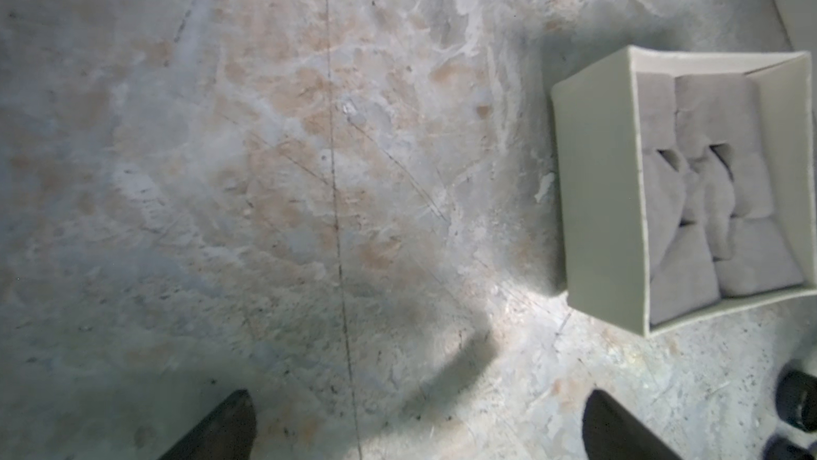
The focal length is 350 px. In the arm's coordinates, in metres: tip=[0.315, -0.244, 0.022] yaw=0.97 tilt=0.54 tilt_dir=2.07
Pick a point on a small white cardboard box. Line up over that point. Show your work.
Small white cardboard box: at (594, 98)
Spot straight below the gripper: (405, 376)
Error right in the image: about 0.050 m
Error up in the image: about 0.078 m
Image right, in the arm's axes = (cos(yaw), sin(yaw)) = (cos(0.97), sin(0.97)) = (0.565, 0.825)
Image up, in the arm's axes = (-sin(yaw), cos(yaw)) = (-0.825, 0.565)
Move = error right * image right + error up * image up = 0.050 * (0.565, 0.825) + 0.078 * (-0.825, 0.565) = (-0.036, 0.085) m
Goal = tip + move = (0.315, -0.244) + (-0.036, 0.085) = (0.279, -0.159) m
Distance to move = sqrt((-0.036)^2 + 0.085^2) = 0.092 m
Lined up before the move (within 0.02 m)? 0.092 >= 0.02, so no
